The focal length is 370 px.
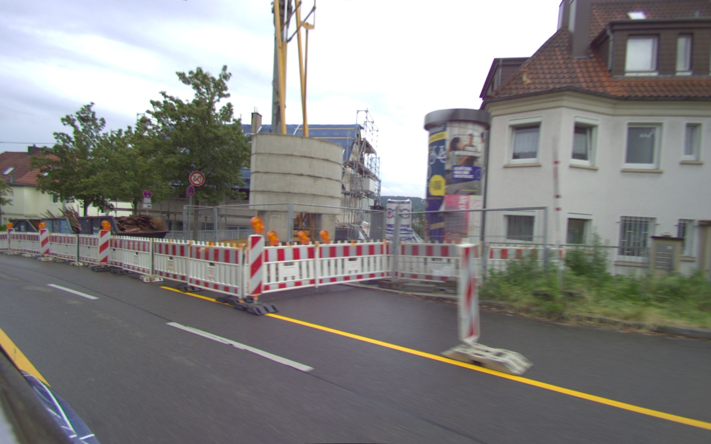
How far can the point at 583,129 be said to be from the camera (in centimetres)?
1236

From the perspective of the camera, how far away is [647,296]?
6193 mm

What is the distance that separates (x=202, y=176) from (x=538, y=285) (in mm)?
13306

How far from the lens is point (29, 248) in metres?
17.0

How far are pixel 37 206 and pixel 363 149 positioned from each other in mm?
35724

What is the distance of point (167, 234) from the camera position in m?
14.0

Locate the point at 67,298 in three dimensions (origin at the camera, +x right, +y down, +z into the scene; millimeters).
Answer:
(-5824, 1555, 7614)

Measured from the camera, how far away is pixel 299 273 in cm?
795

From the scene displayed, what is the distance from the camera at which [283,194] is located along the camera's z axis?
11.6 meters

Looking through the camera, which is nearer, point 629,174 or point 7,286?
point 7,286

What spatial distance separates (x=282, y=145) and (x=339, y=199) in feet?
9.39

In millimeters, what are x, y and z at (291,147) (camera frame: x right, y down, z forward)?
(-1847, -2272, 11683)

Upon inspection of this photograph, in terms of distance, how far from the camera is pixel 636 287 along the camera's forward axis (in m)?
6.38

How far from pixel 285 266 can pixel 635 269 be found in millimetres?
7030

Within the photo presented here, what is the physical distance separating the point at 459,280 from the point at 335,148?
6.51 meters

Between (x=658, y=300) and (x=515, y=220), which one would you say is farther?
(x=515, y=220)

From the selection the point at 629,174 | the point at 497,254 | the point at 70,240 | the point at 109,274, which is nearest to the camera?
the point at 497,254

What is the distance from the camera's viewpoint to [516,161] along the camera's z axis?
12.4 m

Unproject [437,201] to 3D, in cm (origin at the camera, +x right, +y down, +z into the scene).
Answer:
(584, -127, 2456)

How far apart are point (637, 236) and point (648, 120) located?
3.60 metres

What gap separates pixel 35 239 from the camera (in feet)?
53.7

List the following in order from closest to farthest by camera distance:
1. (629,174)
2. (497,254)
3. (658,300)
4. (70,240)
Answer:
(658,300), (497,254), (629,174), (70,240)

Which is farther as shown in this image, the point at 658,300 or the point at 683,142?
the point at 683,142
